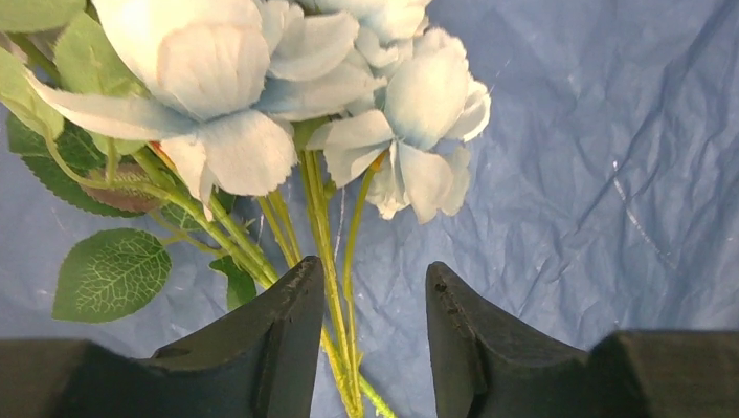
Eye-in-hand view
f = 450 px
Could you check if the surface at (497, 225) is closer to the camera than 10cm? no
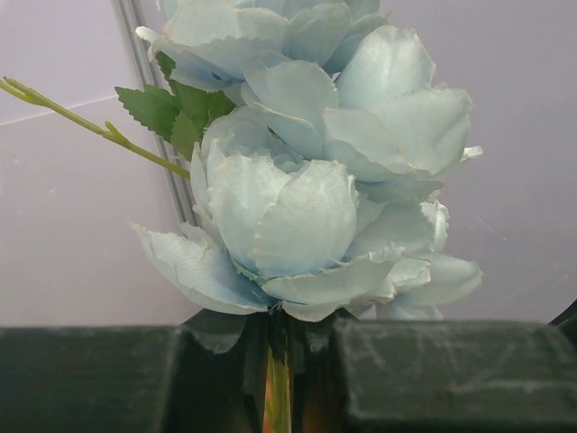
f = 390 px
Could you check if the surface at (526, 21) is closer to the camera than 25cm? no
